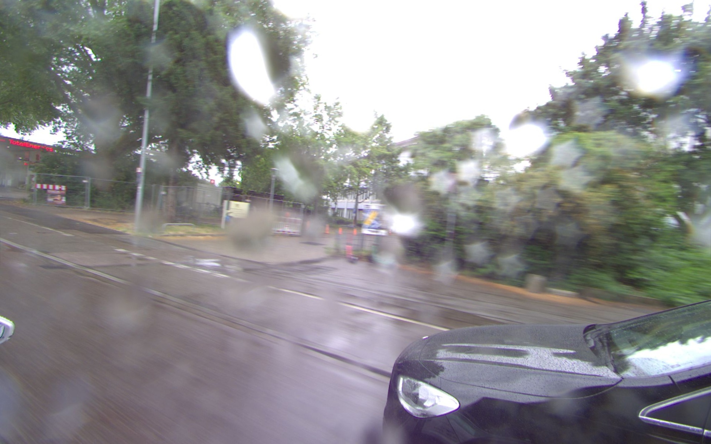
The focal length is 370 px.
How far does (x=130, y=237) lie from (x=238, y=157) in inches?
256

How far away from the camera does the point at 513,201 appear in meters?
10.4

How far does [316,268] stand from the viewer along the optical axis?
1078cm

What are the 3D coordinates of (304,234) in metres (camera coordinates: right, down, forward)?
(-3.61, 0.19, 24.93)

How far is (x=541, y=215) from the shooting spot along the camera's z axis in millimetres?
9553

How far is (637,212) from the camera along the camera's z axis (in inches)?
412

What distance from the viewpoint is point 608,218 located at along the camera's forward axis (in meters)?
8.97

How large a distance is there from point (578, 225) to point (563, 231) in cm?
83

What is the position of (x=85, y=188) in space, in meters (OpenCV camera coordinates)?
(-17.49, -2.71, 23.53)

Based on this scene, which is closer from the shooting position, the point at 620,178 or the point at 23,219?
the point at 620,178

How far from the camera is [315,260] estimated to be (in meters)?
12.7

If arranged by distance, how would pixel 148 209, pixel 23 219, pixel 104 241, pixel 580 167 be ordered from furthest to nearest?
pixel 148 209, pixel 23 219, pixel 104 241, pixel 580 167

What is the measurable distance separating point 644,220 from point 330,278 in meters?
9.64

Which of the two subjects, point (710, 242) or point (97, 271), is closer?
point (97, 271)

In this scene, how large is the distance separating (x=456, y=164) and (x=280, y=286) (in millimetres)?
7499

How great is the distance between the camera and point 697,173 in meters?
15.9

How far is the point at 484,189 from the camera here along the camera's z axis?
11.4 metres

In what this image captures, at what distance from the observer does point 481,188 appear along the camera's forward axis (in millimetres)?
11338

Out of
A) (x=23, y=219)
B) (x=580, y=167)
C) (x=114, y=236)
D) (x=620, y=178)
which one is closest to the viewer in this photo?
(x=620, y=178)

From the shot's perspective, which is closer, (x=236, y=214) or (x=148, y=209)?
(x=236, y=214)

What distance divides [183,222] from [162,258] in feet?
30.7

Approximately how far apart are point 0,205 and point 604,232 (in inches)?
1164

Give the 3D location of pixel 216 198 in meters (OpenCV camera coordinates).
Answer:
(-15.01, -3.41, 39.11)
